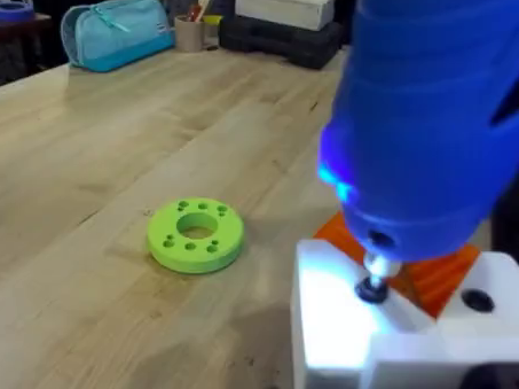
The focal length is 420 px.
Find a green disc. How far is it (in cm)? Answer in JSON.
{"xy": [195, 256], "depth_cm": 35.7}
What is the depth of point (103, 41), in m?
0.685
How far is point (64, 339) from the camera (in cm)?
30.0
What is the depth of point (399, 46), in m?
0.093
